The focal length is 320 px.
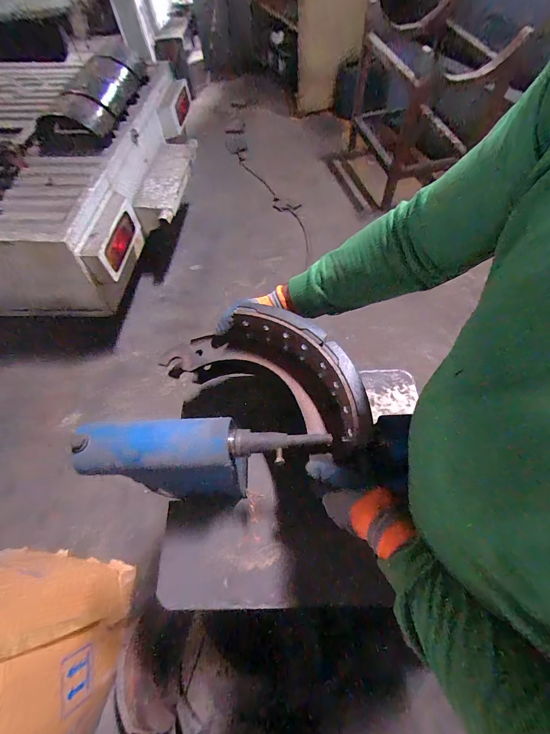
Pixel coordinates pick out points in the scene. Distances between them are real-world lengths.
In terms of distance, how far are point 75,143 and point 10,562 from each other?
1624mm

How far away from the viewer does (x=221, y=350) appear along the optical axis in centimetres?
56.2

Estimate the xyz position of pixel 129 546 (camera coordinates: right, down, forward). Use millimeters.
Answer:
(-567, 700, 1260)

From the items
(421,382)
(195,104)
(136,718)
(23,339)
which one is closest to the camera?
(136,718)

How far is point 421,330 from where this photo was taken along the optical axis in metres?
1.329

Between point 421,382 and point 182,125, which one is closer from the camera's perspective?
point 421,382

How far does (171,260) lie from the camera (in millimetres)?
1761

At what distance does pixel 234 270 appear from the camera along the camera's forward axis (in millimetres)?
2065

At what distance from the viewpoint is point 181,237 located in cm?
174.1

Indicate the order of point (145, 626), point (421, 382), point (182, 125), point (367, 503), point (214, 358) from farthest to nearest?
point (182, 125), point (421, 382), point (145, 626), point (214, 358), point (367, 503)

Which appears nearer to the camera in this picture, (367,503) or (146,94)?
(367,503)

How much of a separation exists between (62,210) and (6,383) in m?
0.873

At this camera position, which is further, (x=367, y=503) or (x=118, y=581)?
(x=118, y=581)

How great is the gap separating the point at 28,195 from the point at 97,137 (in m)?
0.417

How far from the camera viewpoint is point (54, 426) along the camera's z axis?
1574mm

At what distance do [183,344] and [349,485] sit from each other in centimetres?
151.2

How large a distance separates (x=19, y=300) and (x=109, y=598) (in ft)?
3.881

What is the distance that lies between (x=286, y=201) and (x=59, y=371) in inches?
65.27

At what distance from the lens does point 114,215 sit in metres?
1.331

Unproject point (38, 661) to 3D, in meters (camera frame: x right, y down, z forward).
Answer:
(-0.540, 0.671, 0.737)

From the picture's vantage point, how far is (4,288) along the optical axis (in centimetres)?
129.1

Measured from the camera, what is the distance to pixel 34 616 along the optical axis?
2.619ft

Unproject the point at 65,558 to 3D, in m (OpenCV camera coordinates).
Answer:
(-0.712, 0.653, 1.101)
